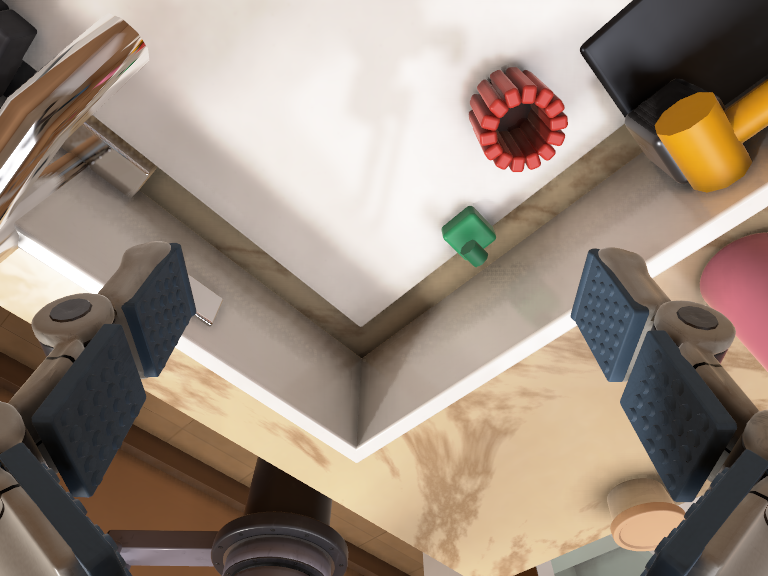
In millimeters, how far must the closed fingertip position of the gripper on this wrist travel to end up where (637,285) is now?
63

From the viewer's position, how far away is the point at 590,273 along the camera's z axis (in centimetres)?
13.3

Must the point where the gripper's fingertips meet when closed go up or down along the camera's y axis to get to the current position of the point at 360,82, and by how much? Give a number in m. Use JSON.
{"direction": "up", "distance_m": 0.112}

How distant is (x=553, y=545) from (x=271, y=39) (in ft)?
1.885

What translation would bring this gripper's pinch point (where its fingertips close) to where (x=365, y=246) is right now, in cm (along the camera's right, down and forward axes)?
(-1.3, -2.5, 20.1)

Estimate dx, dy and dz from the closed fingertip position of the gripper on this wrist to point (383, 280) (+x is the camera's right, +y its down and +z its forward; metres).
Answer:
(-0.001, -0.003, 0.216)

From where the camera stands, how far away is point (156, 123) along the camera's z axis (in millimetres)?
295

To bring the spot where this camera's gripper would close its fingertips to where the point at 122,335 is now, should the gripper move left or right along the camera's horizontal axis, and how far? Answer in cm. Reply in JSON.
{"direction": "left", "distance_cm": 5.4}

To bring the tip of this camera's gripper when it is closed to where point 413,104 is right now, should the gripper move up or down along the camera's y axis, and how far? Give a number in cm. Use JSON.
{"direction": "up", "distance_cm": 10.2}

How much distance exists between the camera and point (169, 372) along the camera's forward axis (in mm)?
423

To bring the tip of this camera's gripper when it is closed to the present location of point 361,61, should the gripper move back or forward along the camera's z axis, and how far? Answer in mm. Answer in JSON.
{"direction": "forward", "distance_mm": 136}

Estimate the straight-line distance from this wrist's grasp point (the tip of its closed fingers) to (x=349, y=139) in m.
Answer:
0.183

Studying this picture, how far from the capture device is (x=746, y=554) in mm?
71

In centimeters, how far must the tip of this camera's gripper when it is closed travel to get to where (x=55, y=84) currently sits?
14.5

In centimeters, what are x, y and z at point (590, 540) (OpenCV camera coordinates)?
(22.9, 28.0, 56.5)

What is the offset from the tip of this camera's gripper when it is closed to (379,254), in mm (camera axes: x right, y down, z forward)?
(-3, -20, 205)

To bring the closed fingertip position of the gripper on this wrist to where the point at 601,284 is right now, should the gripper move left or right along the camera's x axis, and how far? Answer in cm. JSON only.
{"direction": "right", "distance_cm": 5.3}

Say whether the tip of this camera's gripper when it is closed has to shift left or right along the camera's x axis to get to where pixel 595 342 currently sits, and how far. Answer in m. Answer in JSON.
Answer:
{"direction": "right", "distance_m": 0.054}

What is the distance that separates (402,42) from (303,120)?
0.070m

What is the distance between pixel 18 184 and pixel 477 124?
20.8 centimetres
